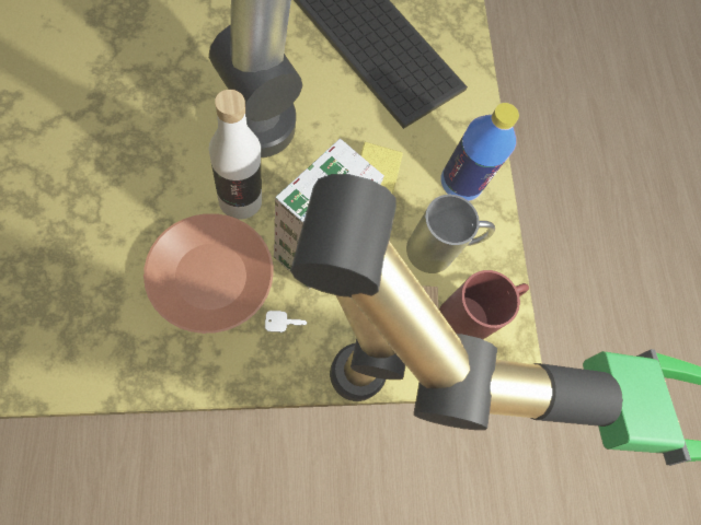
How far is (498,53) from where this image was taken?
181.7cm

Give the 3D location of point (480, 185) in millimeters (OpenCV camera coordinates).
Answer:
(181, -108, 819)

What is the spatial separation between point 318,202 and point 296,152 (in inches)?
20.88

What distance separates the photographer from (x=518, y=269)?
2.749 feet

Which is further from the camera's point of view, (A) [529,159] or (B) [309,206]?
(A) [529,159]

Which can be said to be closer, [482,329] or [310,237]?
[310,237]

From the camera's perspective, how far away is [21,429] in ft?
4.224

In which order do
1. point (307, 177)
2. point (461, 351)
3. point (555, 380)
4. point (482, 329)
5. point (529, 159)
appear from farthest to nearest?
point (529, 159) > point (482, 329) > point (307, 177) > point (555, 380) > point (461, 351)

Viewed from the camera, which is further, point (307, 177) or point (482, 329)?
point (482, 329)

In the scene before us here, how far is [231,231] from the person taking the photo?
78.6 cm

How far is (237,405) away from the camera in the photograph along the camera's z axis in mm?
725

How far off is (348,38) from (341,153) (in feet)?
1.150

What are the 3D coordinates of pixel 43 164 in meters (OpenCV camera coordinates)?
(-0.418, -0.133, 0.798)

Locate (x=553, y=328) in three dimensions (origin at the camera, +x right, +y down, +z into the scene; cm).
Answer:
(53.0, 17.3, 153.1)

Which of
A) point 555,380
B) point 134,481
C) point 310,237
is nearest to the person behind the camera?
point 310,237

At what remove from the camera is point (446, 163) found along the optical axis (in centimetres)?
88.2

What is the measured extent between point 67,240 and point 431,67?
0.588m

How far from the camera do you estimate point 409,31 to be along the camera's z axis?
0.936 metres

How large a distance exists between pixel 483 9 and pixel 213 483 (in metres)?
1.106

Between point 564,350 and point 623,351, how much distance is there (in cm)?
16.3

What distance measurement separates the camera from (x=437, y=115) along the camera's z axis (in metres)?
0.909

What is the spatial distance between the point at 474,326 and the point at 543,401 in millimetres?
268

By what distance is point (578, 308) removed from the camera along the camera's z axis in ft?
5.114
